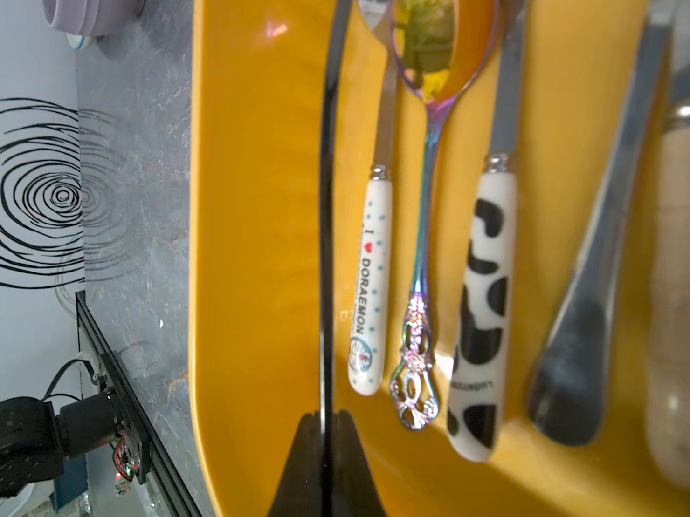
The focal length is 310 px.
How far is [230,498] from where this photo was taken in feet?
0.366

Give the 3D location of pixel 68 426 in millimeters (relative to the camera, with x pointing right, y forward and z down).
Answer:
(-345, 371, 196)

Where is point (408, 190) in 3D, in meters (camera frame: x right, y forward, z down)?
(0.023, 0.118, -0.024)

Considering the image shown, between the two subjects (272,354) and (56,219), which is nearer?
(272,354)

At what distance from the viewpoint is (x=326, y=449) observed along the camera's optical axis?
0.273ft

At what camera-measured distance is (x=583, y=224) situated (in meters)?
0.088

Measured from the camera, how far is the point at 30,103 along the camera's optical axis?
478 millimetres

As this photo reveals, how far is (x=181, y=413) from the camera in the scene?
300 millimetres

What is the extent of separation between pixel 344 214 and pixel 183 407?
27.0cm

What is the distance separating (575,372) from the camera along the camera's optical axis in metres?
0.091

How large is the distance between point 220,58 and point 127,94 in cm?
32.0

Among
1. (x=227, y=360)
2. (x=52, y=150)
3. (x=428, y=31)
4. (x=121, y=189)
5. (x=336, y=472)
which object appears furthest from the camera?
(x=52, y=150)

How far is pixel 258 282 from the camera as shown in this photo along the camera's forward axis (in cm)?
11.5

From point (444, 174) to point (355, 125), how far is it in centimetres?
4.1

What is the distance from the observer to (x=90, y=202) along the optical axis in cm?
47.1

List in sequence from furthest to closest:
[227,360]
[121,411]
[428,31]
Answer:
[121,411], [227,360], [428,31]

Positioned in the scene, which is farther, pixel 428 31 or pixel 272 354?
pixel 272 354

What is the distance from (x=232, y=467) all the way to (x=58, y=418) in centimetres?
42.5

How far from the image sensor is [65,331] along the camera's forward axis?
1.996 feet

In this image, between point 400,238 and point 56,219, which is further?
point 56,219

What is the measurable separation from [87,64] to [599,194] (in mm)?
592

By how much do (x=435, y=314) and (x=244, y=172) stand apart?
0.082m

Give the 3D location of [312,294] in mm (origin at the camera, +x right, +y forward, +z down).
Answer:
(-14, 132, 14)
